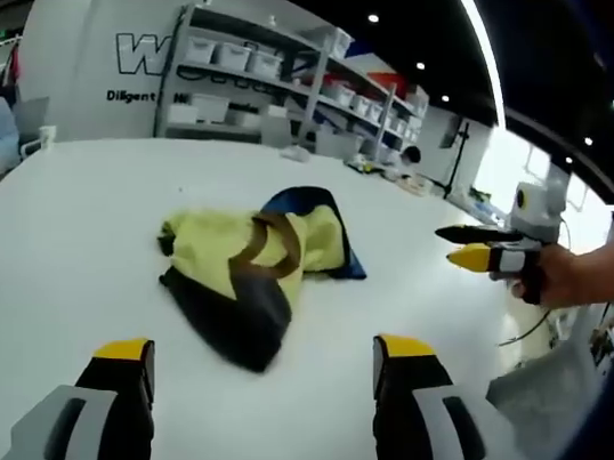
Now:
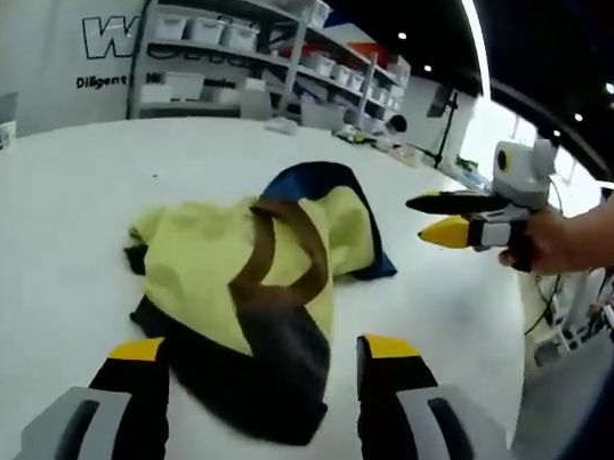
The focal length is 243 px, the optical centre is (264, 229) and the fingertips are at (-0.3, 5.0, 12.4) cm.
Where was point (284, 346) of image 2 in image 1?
[257, 297]
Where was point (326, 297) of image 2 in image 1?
[295, 278]
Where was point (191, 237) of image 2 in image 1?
[206, 232]
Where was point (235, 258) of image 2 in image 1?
[235, 247]
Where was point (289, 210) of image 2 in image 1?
[280, 221]
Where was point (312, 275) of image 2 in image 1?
[286, 263]
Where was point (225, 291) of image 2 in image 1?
[225, 263]
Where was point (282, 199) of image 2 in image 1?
[275, 212]
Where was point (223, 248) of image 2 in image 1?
[227, 240]
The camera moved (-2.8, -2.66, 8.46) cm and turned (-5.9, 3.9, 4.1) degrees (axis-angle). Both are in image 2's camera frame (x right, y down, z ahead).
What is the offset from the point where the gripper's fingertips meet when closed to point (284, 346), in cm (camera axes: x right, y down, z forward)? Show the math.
Match in image 1: (257, 297)
Lens distortion: too large to triangulate
Estimated depth ≈ 12.3 cm
Right of the camera ≈ 1.1 cm
Down from the camera ≈ 6.5 cm
Offset = (right, down, depth) - fingertips = (1.1, 6.5, 12.3) - (-0.3, 5.0, 12.4) = (1.4, 1.5, -0.1) cm
Between the fingers? maybe
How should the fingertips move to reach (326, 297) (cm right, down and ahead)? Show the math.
Match in image 1: (295, 278)
Lens distortion: small
With the camera's turn undone = (295, 278) rotated by (5.9, -3.9, -4.1) degrees = (280, 250)
Parallax in y = 250 - 297 = -47 px
Pixels from centre = 250 - 229 = 21 px
Depth = (focal length * move down - pixels from centre * move ahead) / parallax = (243 * (-2.66) - 21 * 8.46) / (-47) = (-646.38 - 177.66) / (-47) = -824.04 / (-47) = 17.5 cm
Right of the camera ≈ 4.7 cm
Down from the camera ≈ 5.2 cm
Offset = (right, down, depth) - fingertips = (4.7, 5.2, 17.5) - (-0.3, 5.0, 12.4) = (5.0, 0.2, 5.1) cm
Between the fingers? no
